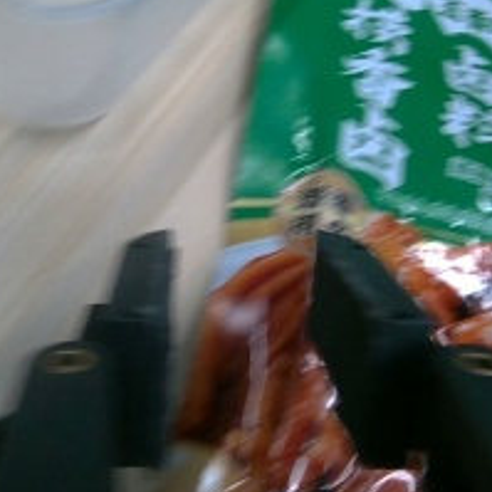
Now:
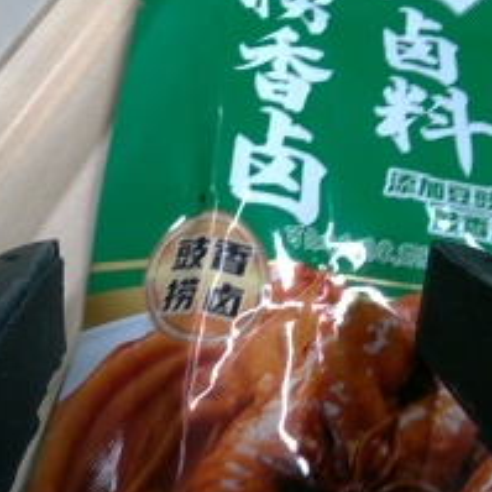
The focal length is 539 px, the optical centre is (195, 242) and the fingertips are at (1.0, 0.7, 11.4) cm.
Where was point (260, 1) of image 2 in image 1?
[354, 27]
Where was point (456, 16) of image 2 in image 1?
out of view
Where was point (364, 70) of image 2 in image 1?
[431, 87]
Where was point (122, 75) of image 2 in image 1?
[252, 69]
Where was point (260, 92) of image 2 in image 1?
[356, 93]
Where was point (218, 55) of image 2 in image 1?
[329, 62]
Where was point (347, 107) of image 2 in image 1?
[420, 111]
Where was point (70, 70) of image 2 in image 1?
[211, 61]
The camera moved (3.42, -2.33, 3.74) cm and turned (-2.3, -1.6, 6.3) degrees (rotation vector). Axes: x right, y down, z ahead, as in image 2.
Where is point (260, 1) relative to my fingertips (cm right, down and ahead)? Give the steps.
In image 1: (354, 27)
Lens distortion: small
Corrected for the turn = (354, 27) rotated by (2.3, 1.6, -6.3) degrees = (347, -18)
Parallax in x = 347 - 260 = 87 px
Pixels from centre = 347 - 195 = 152 px
Depth = (focal length * move right - pixels from centre * move ahead) / parallax = (539 * 3.42 - 152 * 3.74) / 87 = (1843.38 - 568.48) / 87 = 1274.9 / 87 = 14.7 cm
Right of the camera = (x - centre x) * depth / focal length = (260 - 195) * 14.7 / 539 = 1.8 cm
Down from the camera = (y - centre y) * depth / focal length = (1 - 242) * 14.7 / 539 = -6.6 cm
Offset = (right, down, depth) - fingertips = (1.8, -6.6, 14.7) - (1.0, 0.7, 11.4) = (0.8, -7.3, 3.3) cm
Between the fingers? no
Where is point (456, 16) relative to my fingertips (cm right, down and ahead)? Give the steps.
In image 1: out of view, so can't triangulate
Estimated depth ≈ 14.7 cm
Right of the camera ≈ 7.2 cm
Down from the camera ≈ -6.3 cm
Offset = (right, down, depth) - fingertips = (7.2, -6.3, 14.7) - (1.0, 0.7, 11.4) = (6.2, -7.0, 3.3) cm
Between the fingers? no
